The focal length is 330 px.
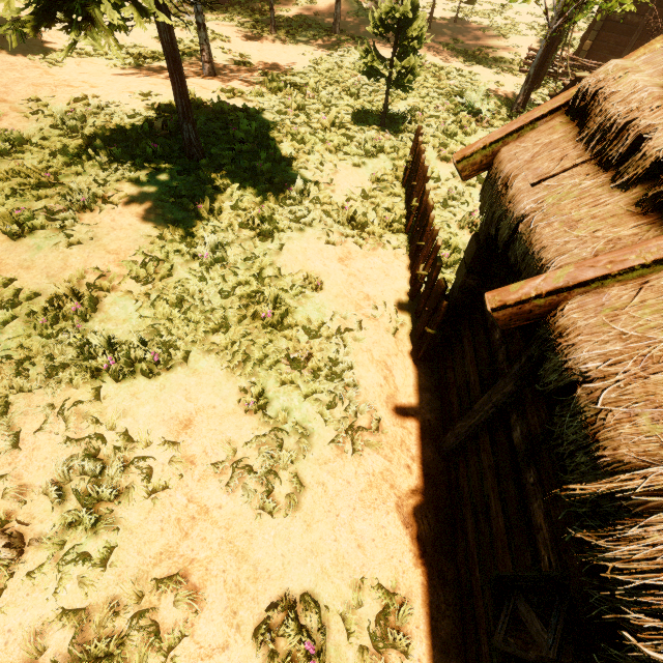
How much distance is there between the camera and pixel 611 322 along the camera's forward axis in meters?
1.89

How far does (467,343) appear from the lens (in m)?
4.61

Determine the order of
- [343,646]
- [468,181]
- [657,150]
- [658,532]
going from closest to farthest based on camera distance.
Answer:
1. [658,532]
2. [657,150]
3. [343,646]
4. [468,181]

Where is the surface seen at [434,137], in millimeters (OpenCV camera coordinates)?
(3029, -5708, 9742)

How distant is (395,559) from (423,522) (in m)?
0.61

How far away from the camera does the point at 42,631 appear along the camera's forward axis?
3088 mm

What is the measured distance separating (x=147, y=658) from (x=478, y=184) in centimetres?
1036

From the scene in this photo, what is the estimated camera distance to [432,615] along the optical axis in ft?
12.7

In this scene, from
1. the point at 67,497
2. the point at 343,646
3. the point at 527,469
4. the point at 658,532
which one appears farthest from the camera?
the point at 67,497

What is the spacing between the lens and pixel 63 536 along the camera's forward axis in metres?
3.51

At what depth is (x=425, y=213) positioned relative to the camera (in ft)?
19.9

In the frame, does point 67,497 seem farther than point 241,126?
No

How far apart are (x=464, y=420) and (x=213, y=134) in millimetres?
8253

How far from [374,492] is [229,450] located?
6.41 feet

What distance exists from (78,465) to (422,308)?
5268 mm

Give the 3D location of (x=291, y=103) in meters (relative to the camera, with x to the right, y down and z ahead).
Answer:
(-1.19, -6.79, 9.86)

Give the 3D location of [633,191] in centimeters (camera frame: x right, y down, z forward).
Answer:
(204, -95, 224)

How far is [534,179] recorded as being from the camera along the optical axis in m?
2.84

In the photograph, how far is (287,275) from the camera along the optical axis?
6215 mm

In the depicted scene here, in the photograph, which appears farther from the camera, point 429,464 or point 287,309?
point 287,309

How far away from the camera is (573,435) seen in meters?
1.89

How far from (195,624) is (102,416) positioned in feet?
8.41

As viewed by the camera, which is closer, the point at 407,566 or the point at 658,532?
the point at 658,532
